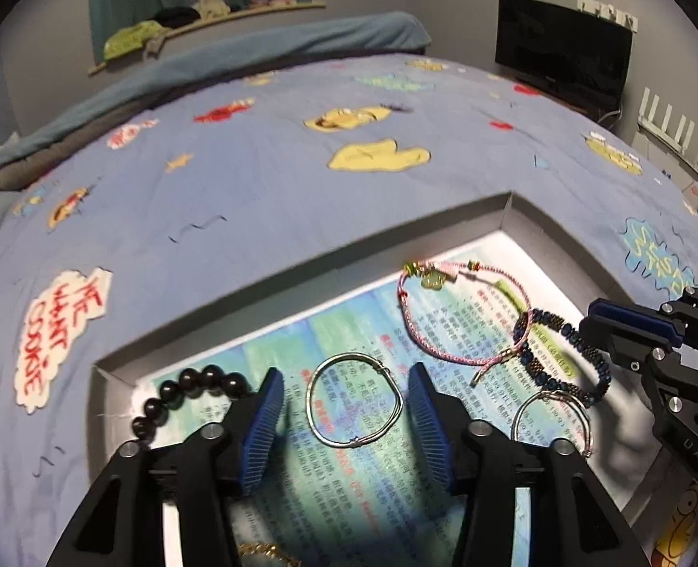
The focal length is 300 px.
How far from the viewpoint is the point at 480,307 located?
0.161 m

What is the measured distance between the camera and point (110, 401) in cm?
12.0

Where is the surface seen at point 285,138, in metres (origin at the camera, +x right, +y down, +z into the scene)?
(-0.078, -0.182, 0.335)

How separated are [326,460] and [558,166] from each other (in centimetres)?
38.2

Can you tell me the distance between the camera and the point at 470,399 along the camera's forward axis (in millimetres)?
128

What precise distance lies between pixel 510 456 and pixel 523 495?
7.3cm

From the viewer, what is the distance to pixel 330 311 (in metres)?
0.167

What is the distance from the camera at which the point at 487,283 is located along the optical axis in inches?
6.70

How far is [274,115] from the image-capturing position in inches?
15.94

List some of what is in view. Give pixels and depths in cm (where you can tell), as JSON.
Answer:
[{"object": "pink cord bracelet", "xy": [458, 314]}, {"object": "shallow grey box", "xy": [301, 270], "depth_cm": 15.2}, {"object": "TV", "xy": [564, 54]}, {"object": "box floor", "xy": [559, 357], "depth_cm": 13.4}, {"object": "silver wire bangle", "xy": [355, 403]}, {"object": "black bead bracelet", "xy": [190, 391]}]

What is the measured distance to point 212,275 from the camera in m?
0.193

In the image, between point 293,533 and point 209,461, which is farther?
point 293,533

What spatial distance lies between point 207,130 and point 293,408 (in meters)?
0.471

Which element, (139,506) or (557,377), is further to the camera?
(557,377)

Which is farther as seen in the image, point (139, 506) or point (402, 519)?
point (402, 519)

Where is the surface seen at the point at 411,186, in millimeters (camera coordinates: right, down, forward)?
(54, -84, 242)

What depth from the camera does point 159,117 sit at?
55.2 centimetres

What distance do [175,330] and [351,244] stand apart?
10.6 centimetres
